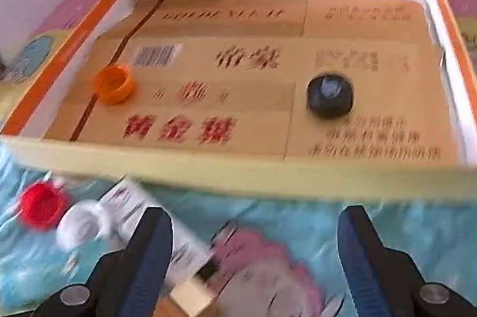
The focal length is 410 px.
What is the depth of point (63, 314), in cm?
6.8
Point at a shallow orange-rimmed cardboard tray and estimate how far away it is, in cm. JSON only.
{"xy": [249, 175], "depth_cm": 20.2}
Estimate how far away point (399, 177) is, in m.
0.185
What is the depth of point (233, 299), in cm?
17.6
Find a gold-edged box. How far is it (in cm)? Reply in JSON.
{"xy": [183, 300], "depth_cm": 16.2}
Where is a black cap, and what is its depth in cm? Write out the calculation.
Location: (330, 97)
Edge pixels: (306, 96), (353, 96)
Size in pixels = 353 - 306 = 47 px
Actual size ~ 2.9 cm
Depth = focal length * actual size / size in pixels = 410 * 2.9 / 47 = 25.3 cm
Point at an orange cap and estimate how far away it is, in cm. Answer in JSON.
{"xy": [114, 84], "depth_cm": 29.1}
